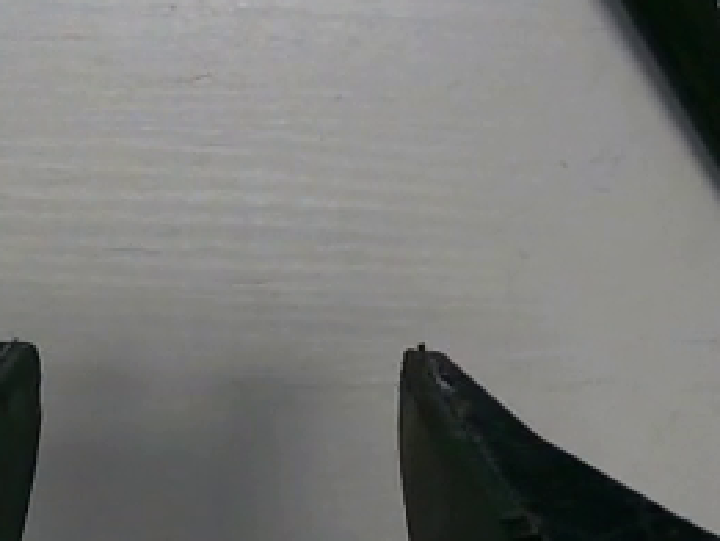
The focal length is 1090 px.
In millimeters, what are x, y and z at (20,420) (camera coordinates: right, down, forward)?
(-45, 20, 142)

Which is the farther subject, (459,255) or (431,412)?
(459,255)

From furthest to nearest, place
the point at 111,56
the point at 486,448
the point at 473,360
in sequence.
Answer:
the point at 473,360 > the point at 111,56 > the point at 486,448

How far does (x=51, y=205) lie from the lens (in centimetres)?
20.6

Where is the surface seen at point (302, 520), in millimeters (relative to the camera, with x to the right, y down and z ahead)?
(-12, 52, 226)

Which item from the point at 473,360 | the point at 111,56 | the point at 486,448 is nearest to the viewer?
the point at 486,448

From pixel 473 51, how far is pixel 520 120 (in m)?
0.02

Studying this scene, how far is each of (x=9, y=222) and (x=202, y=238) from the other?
1.48 inches

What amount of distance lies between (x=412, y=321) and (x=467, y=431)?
0.11 meters

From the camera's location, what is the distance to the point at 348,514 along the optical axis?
22.7 centimetres

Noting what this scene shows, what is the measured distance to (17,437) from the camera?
0.457 ft

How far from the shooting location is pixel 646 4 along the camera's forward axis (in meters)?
0.21

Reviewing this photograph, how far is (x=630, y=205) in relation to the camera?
22.6 centimetres

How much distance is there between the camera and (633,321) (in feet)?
0.76

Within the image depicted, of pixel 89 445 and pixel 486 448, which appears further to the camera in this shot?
pixel 89 445

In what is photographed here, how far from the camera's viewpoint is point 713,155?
226mm

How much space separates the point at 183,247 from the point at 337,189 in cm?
3.3

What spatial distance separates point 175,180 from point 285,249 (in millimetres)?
26

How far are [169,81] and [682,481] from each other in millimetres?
137

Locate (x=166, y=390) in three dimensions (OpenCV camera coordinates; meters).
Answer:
(-0.039, 0.024, 0.216)

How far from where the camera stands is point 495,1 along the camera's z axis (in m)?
0.21

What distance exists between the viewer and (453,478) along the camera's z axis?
10.9 centimetres

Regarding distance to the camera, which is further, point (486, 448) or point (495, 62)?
point (495, 62)
